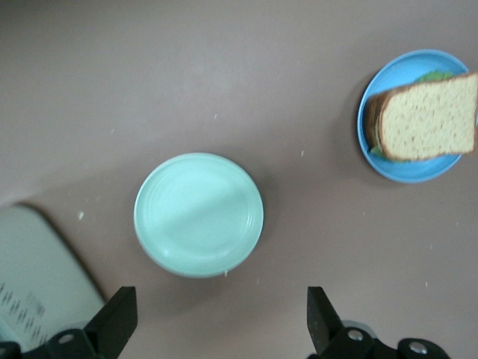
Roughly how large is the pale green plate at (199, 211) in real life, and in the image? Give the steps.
Real size ≈ 19.9 cm
Edges: (134, 215), (263, 215)
Apparent size = 263 - 134 = 129 px
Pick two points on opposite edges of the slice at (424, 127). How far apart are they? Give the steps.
Real size ≈ 10.8 cm
Edges: (418, 83), (429, 158)
Apparent size = √((429 - 418)² + (158 - 83)²) = 76 px
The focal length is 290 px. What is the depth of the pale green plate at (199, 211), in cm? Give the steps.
Distance from the camera = focal length × real size / apparent size = 290 × 19.9 / 129 = 44.7 cm
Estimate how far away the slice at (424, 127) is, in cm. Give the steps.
Distance from the camera = focal length × real size / apparent size = 290 × 10.8 / 76 = 41.2 cm
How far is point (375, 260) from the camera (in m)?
0.519
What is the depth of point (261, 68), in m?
0.431
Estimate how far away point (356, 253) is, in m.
0.512
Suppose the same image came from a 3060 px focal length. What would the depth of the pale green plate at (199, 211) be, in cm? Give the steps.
Distance from the camera = focal length × real size / apparent size = 3060 × 19.9 / 129 = 472.0 cm
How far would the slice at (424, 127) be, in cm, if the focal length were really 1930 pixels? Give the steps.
Distance from the camera = focal length × real size / apparent size = 1930 × 10.8 / 76 = 274.3 cm
